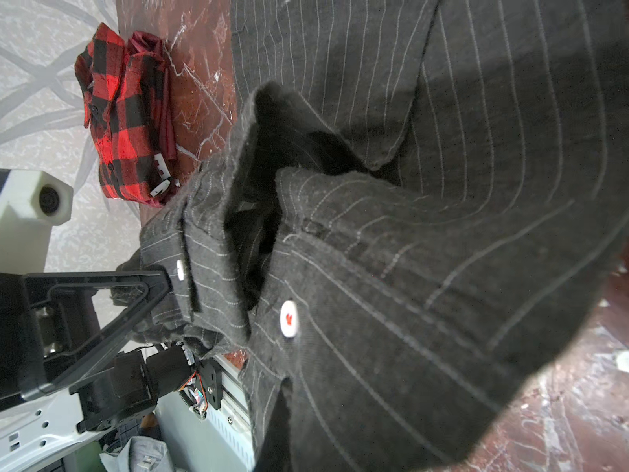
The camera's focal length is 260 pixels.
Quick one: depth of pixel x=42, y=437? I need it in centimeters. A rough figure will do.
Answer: Estimated at 29 cm.
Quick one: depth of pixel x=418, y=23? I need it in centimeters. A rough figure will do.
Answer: Estimated at 14 cm.
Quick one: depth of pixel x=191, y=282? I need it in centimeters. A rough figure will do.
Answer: Estimated at 15 cm.
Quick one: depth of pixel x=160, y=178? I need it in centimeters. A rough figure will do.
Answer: Estimated at 40 cm.
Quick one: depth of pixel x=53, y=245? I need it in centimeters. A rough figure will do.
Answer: Estimated at 53 cm.
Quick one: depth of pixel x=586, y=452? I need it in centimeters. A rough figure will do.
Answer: Estimated at 13 cm.
